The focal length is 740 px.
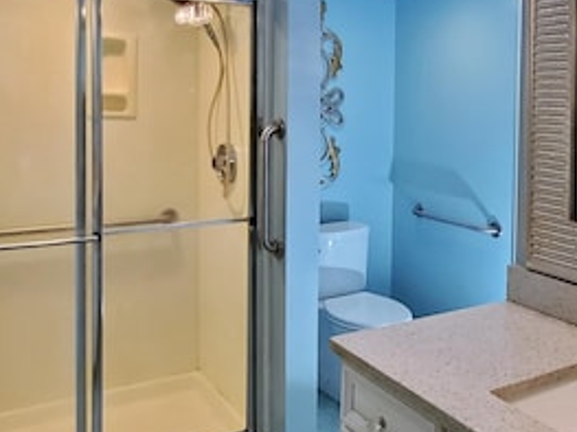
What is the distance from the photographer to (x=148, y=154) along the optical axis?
325 cm

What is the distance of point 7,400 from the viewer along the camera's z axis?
3.25 metres

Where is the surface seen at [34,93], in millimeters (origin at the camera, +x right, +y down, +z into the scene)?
(-935, -463, 3046)

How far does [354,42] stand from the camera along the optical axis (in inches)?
149

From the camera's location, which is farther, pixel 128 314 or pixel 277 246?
pixel 128 314

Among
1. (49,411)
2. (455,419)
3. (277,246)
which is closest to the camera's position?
(455,419)

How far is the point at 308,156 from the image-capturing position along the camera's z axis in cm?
268

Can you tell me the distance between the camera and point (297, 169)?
267 cm

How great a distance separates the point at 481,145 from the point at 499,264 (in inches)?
21.9

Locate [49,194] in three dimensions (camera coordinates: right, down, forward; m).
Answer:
(-0.90, -0.08, 3.10)

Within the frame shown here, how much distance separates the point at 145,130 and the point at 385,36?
4.56 ft

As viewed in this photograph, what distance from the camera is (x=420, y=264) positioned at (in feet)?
12.5

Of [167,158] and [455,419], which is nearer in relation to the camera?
[455,419]

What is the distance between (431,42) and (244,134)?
1.26m

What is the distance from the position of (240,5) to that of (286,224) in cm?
81

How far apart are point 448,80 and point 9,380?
2.31m

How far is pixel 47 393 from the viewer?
3251 millimetres

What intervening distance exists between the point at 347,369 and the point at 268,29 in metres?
1.45

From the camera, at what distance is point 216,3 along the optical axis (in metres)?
2.80

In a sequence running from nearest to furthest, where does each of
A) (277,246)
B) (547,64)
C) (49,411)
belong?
(547,64)
(277,246)
(49,411)

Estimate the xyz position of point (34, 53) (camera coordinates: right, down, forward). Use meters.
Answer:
(-0.92, -0.60, 3.00)

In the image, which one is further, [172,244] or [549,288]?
[172,244]

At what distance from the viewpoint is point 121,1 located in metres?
2.89
